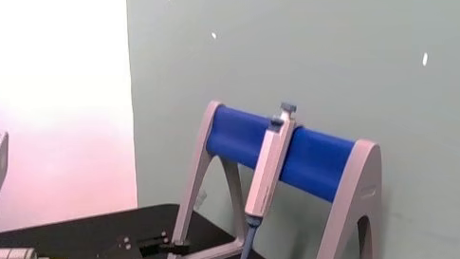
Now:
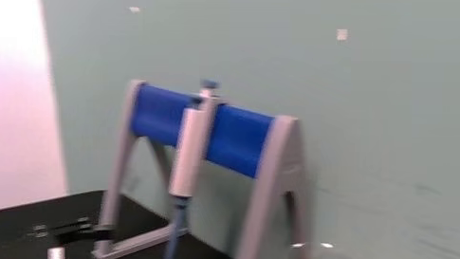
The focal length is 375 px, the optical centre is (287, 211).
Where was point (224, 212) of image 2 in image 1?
[289, 232]
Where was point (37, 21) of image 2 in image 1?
[125, 48]
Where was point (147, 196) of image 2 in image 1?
[213, 213]
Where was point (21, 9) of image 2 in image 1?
[113, 38]
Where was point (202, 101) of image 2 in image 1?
[281, 123]
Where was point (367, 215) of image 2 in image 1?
[444, 244]
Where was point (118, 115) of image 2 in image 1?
[191, 134]
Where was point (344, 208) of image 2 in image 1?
[419, 235]
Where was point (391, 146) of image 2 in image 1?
out of view
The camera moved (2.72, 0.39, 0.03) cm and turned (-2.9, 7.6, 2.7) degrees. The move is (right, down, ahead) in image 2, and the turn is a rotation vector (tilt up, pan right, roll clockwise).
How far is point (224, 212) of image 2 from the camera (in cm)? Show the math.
In image 1: (289, 232)
Lens distortion: small
With the camera's turn undone = (289, 232) rotated by (2.9, -7.6, -2.7) degrees = (240, 214)
Shift in x = 240 − 224 = 16 px
Pixels from centre = 240 − 287 = -47 px
Depth = (focal length × move right − pixels from centre × move ahead) / shift = (375 × 2.72 − (-47) × 0.03) / 16 = (1020 − (-1.41)) / 16 = 1021.41 / 16 = 63.8 cm
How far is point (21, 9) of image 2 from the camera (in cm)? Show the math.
In image 1: (113, 38)
Lens distortion: small
With the camera's turn undone = (113, 38) rotated by (2.9, -7.6, -2.7) degrees = (33, 10)
Shift in x = 33 − 21 = 12 px
Pixels from centre = 33 − 287 = -254 px
Depth = (focal length × move right − pixels from centre × move ahead) / shift = (375 × 2.72 − (-254) × 0.03) / 12 = (1020 − (-7.62)) / 12 = 1027.62 / 12 = 85.6 cm
